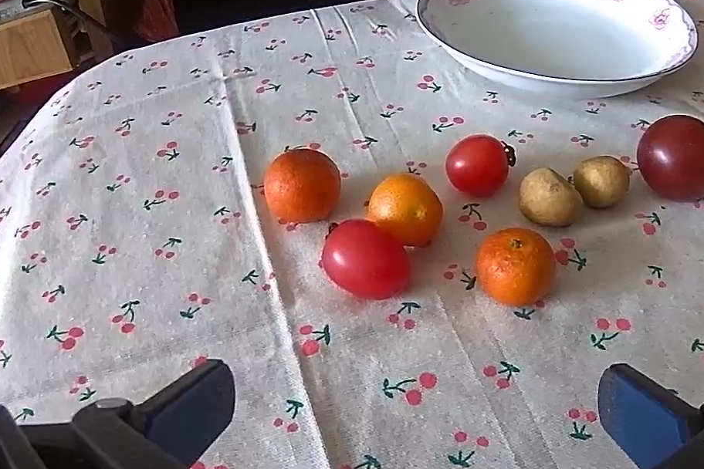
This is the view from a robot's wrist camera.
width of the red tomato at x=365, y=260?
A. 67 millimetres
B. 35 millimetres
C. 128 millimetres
B.
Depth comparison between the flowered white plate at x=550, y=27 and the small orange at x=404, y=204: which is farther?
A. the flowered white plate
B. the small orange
A.
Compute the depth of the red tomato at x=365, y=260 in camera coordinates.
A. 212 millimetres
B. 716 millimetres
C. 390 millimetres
A.
